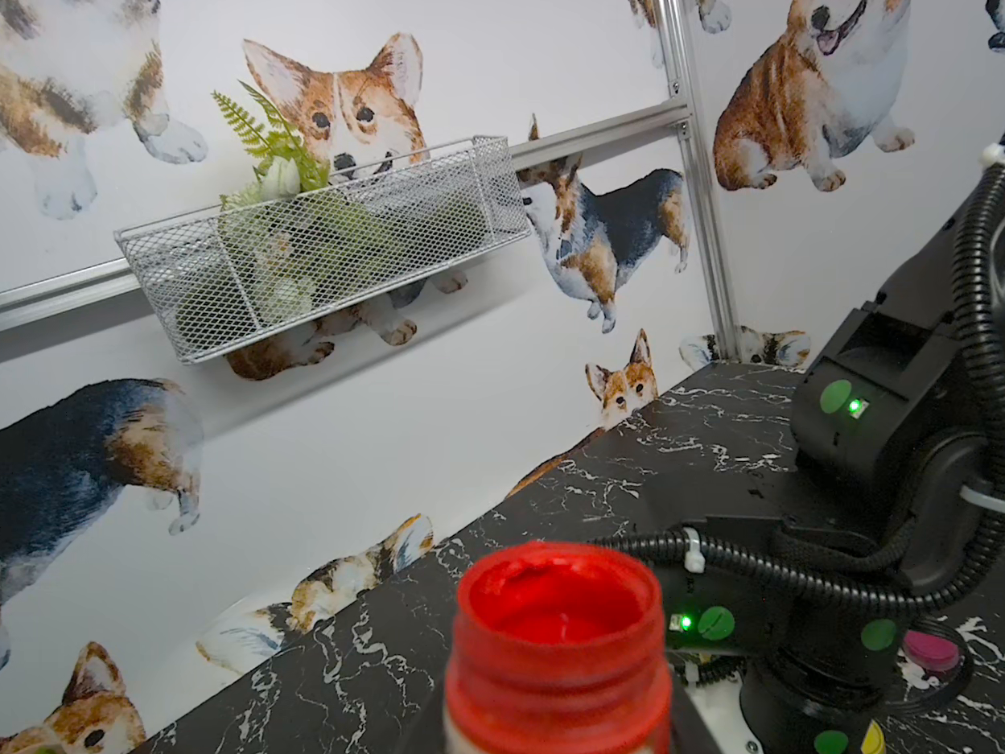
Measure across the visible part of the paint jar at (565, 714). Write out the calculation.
True size ~ 2.9 cm
Edge pixels: (446, 714), (669, 714)
Apparent size = 669 - 446 = 223 px
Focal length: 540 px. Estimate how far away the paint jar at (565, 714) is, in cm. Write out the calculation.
Distance = focal length * true size / apparent size = 540 * 2.9 / 223 = 7.0 cm
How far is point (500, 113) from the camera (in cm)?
76.3
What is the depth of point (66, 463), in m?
0.537
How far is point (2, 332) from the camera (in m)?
0.502
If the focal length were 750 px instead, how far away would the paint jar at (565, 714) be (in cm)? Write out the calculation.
Distance = focal length * true size / apparent size = 750 * 2.9 / 223 = 9.8 cm
